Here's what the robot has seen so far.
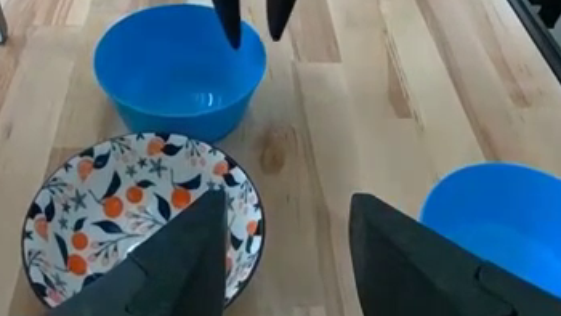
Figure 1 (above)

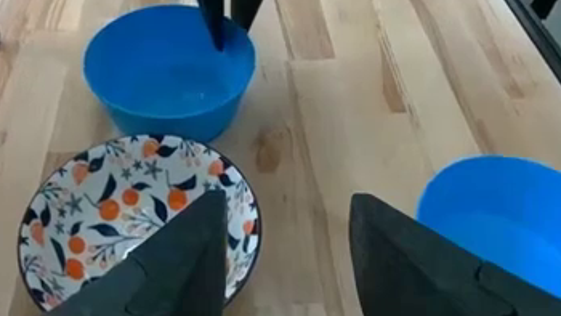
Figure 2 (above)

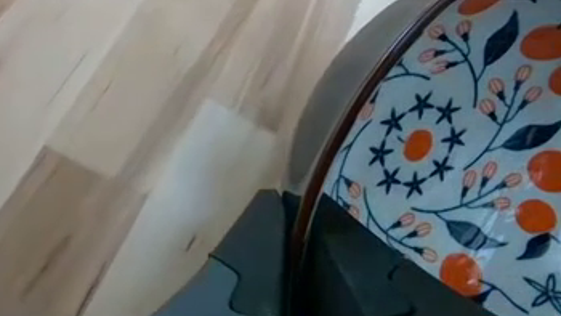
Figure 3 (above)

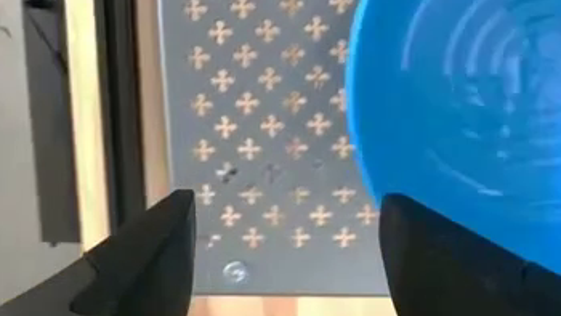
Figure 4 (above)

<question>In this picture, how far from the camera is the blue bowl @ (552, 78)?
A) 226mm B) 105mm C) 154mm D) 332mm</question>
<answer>C</answer>
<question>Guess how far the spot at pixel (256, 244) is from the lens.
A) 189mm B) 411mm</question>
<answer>A</answer>
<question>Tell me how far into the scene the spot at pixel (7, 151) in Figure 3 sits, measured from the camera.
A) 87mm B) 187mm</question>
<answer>B</answer>
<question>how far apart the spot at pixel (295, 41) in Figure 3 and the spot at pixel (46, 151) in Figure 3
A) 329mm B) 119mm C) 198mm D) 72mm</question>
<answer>B</answer>
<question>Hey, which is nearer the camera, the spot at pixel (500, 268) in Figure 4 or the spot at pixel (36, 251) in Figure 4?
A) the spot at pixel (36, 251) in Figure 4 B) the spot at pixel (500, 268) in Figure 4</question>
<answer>B</answer>
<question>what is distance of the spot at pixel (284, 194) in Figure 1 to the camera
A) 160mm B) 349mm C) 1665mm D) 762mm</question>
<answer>B</answer>
